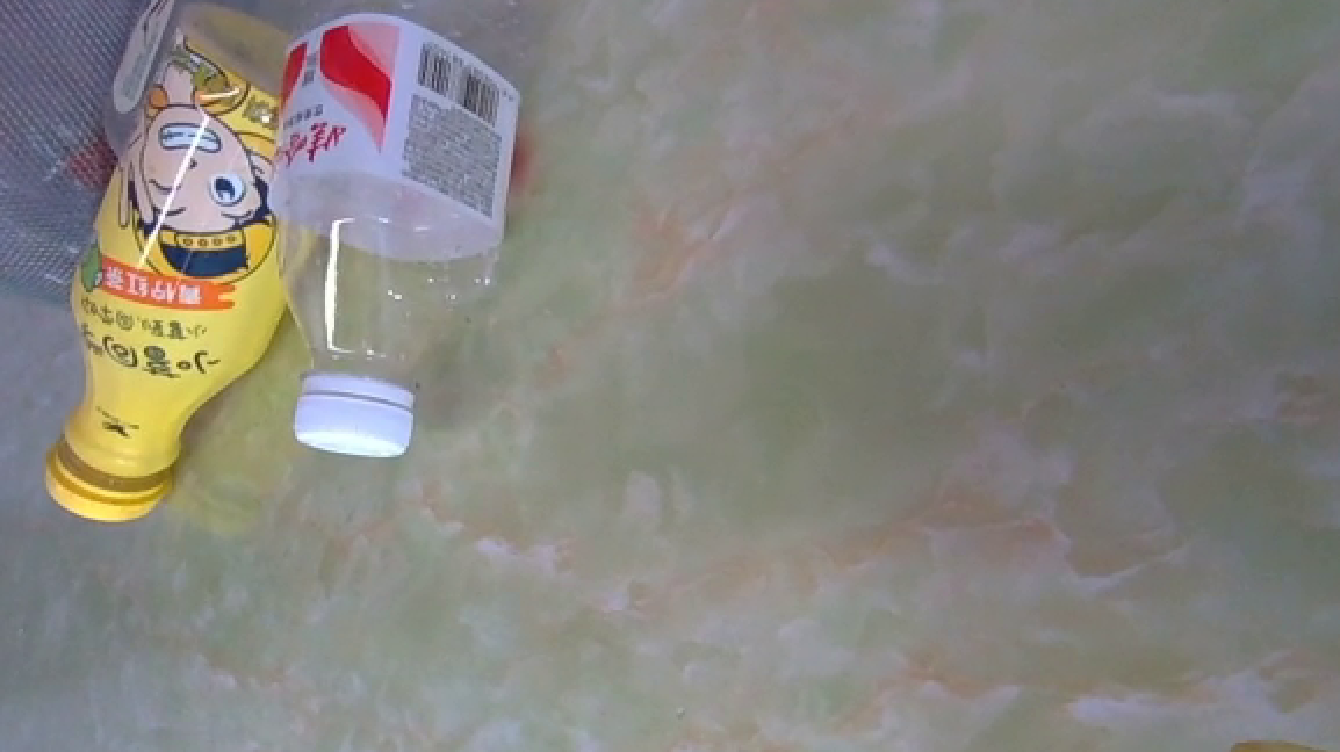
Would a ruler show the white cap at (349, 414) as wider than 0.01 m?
Yes.
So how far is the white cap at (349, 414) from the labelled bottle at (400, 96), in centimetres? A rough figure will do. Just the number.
9
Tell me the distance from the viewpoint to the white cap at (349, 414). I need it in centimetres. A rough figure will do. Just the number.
25
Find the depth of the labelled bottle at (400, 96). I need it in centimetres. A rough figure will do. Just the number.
25
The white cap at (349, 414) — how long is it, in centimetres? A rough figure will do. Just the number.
3
